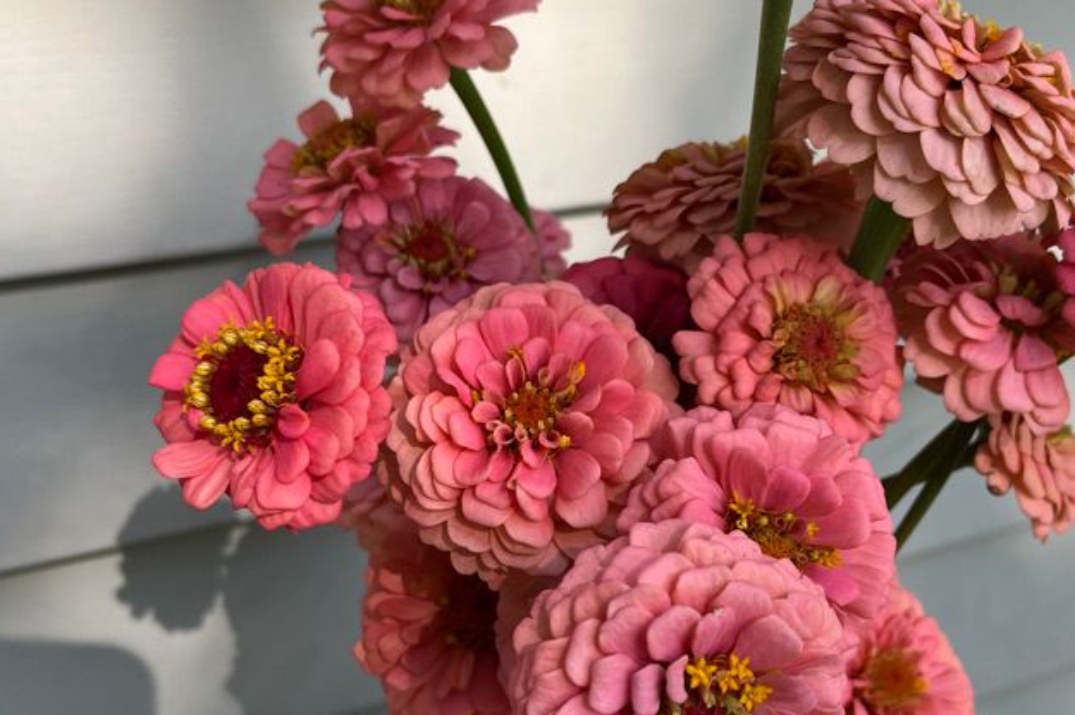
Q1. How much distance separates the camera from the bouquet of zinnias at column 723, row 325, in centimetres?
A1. approximately 50.0 centimetres

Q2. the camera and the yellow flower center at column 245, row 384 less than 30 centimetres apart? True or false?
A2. false

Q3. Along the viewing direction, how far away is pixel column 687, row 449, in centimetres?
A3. approximately 46.9 centimetres

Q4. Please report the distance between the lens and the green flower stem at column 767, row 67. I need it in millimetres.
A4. approximately 479 millimetres

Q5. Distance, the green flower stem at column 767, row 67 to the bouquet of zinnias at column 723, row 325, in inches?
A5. approximately 2.7 inches

